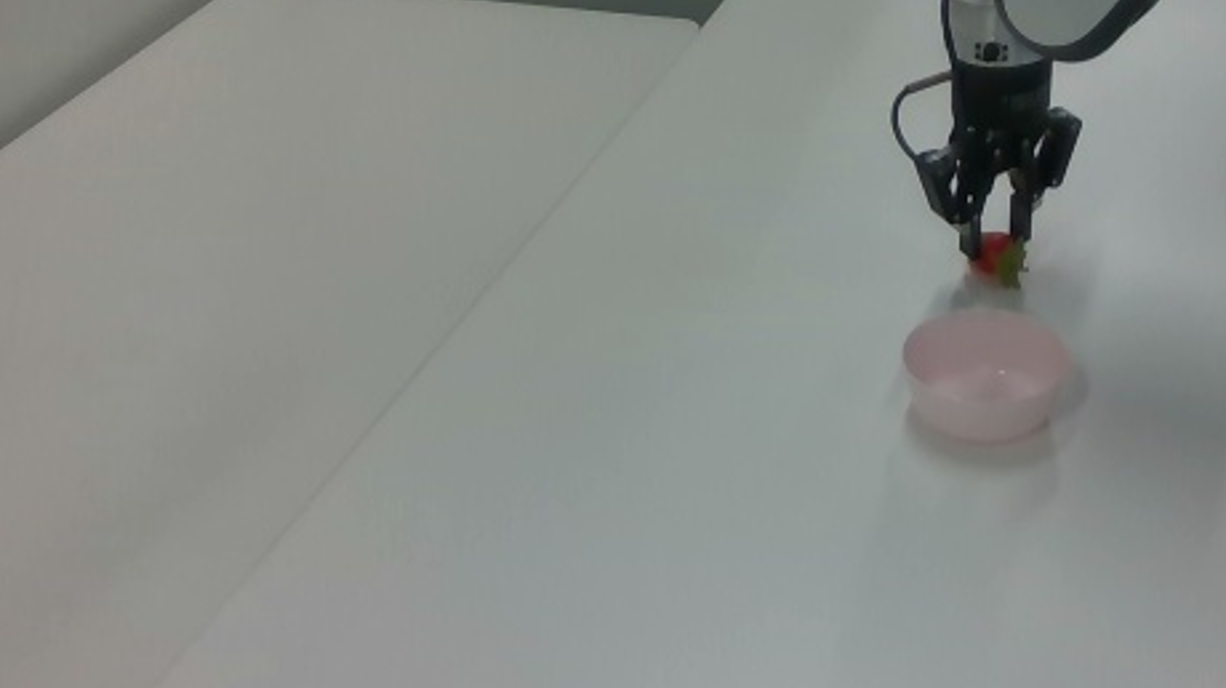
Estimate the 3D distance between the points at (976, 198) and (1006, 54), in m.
0.134
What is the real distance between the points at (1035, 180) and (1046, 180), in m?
0.015
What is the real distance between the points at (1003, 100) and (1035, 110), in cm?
3.0
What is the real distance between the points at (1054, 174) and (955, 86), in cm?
12.6
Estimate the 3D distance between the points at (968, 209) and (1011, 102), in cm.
10.3
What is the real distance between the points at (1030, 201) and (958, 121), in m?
0.110
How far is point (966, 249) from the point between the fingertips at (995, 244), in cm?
3.5
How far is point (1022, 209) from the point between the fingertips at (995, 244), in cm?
3.6
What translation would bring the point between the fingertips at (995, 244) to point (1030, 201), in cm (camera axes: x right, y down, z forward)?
2.4, -3.2, -2.0
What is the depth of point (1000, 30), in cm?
115.8
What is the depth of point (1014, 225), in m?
1.325
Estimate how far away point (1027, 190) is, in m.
1.286
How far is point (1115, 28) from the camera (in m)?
1.025
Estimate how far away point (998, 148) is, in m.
1.239
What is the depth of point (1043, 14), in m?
1.029
